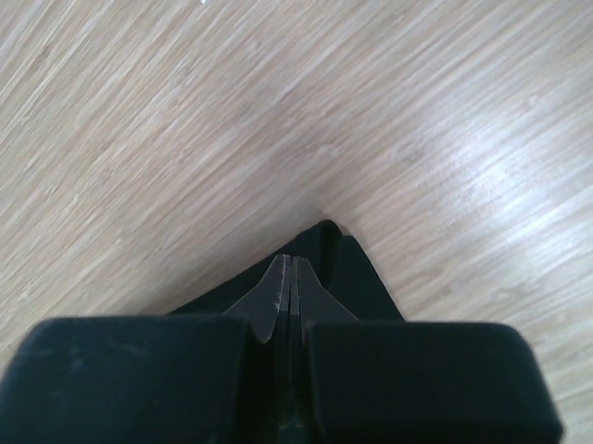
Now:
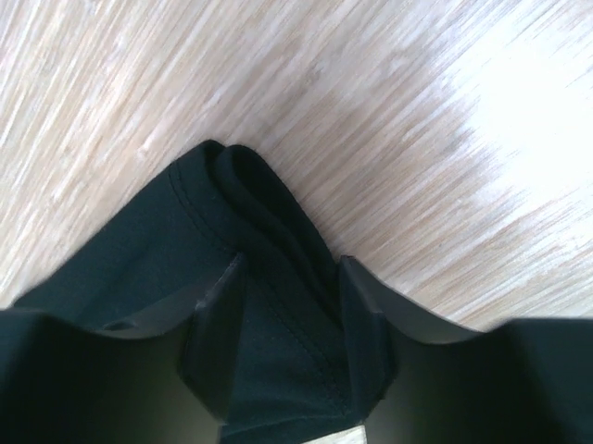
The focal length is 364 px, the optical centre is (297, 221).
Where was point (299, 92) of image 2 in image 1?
[435, 298]
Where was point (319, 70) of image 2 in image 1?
[451, 289]
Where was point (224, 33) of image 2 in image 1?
[391, 255]
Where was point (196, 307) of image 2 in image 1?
on the gripper
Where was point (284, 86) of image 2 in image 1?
[425, 293]
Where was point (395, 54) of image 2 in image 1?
[502, 290]
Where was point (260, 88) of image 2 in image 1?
[408, 290]
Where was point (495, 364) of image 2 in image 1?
on the gripper
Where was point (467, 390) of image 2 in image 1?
on the gripper
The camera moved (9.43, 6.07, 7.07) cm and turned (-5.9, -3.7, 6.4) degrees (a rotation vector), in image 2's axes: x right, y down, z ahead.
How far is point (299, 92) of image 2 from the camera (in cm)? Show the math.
Same point in image 1: (435, 298)
Lens distortion: small
Corrected for the turn = (435, 298) rotated by (5.9, 3.7, -6.4) degrees = (466, 244)
Shift in x = 466 − 299 = 167 px
Pixels from centre = 466 − 297 = 169 px
Depth = (focal length × move right − pixels from centre × move ahead) ÷ shift = (364 × 9.43 − 169 × 7.07) ÷ 167 = (3432.52 − 1194.83) ÷ 167 = 2237.69 ÷ 167 = 13.4 cm
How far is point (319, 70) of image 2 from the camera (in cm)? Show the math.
Same point in image 1: (451, 289)
Lens distortion: small
Corrected for the turn = (451, 289) rotated by (5.9, 3.7, -6.4) degrees = (482, 233)
Shift in x = 482 − 319 = 163 px
Pixels from centre = 482 − 297 = 185 px
Depth = (focal length × move right − pixels from centre × move ahead) ÷ shift = (364 × 9.43 − 185 × 7.07) ÷ 163 = (3432.52 − 1307.95) ÷ 163 = 2124.57 ÷ 163 = 13.0 cm
